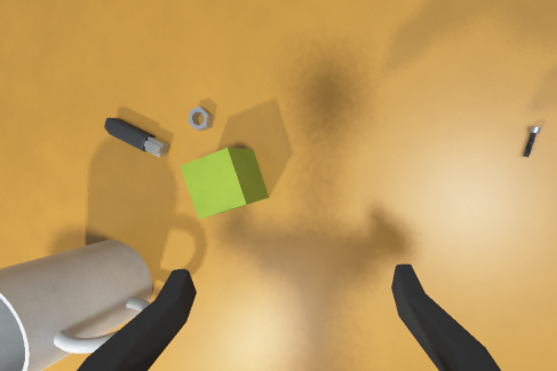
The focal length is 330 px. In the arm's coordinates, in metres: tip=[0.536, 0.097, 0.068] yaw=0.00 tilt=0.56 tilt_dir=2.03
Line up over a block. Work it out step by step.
Block: at (224, 181)
Where the gripper would land: (341, 229)
Gap right in the picture ≈ -0.074 m
Gap up in the picture ≈ 0.039 m
Picture right, in the arm's axes = (cos(yaw), sin(yaw)) = (cos(0.00), sin(0.00)) = (1.000, 0.000)
Picture up, in the arm's axes = (-sin(yaw), cos(yaw)) = (0.000, 1.000)
Move = gap right · picture right + gap up · picture up = -0.074 · (1.000, 0.000) + 0.039 · (0.000, 1.000) = (-0.074, 0.039) m
New position = tip + move = (0.536, 0.097) + (-0.074, 0.039) = (0.462, 0.136) m
Length of the move = √((-0.074)² + 0.039²) = 0.084 m
Lined up before the move (within 0.02 m)? 0.084 ≥ 0.02, so no
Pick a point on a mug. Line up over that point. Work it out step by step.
Mug: at (66, 305)
Where the gripper would land: (341, 229)
Gap right in the picture ≈ -0.183 m
Gap up in the picture ≈ -0.045 m
Picture right, in the arm's axes = (cos(yaw), sin(yaw)) = (cos(0.00), sin(0.00)) = (1.000, 0.000)
Picture up, in the arm's axes = (-sin(yaw), cos(yaw)) = (0.000, 1.000)
Move = gap right · picture right + gap up · picture up = -0.183 · (1.000, 0.000) + (-0.045) · (0.000, 1.000) = (-0.183, -0.045) m
New position = tip + move = (0.536, 0.097) + (-0.183, -0.045) = (0.353, 0.052) m
Length of the move = √((-0.183)² + (-0.045)²) = 0.188 m
Lined up before the move (within 0.02 m)? 0.188 ≥ 0.02, so no
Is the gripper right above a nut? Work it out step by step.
Nut: at (195, 118)
Where the gripper would land: (341, 229)
Gap right in the picture ≈ -0.117 m
Gap up in the picture ≈ 0.088 m
Picture right, in the arm's axes = (cos(yaw), sin(yaw)) = (cos(0.00), sin(0.00)) = (1.000, 0.000)
Picture up, in the arm's axes = (-sin(yaw), cos(yaw)) = (0.000, 1.000)
Move = gap right · picture right + gap up · picture up = -0.117 · (1.000, 0.000) + 0.088 · (0.000, 1.000) = (-0.117, 0.088) m
New position = tip + move = (0.536, 0.097) + (-0.117, 0.088) = (0.419, 0.185) m
Length of the move = √((-0.117)² + 0.088²) = 0.146 m
Lined up (within 0.02 m)? 0.146 ≥ 0.02, so no
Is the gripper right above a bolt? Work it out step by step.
Bolt: at (531, 140)
Where the gripper would land: (341, 229)
Gap right in the picture ≈ 0.124 m
Gap up in the picture ≈ 0.062 m
Picture right, in the arm's axes = (cos(yaw), sin(yaw)) = (cos(0.00), sin(0.00)) = (1.000, 0.000)
Picture up, in the arm's axes = (-sin(yaw), cos(yaw)) = (0.000, 1.000)
Move = gap right · picture right + gap up · picture up = 0.124 · (1.000, 0.000) + 0.062 · (0.000, 1.000) = (0.124, 0.062) m
New position = tip + move = (0.536, 0.097) + (0.124, 0.062) = (0.660, 0.159) m
Length of the move = √(0.124² + 0.062²) = 0.139 m
Lined up (within 0.02 m)? 0.139 ≥ 0.02, so no
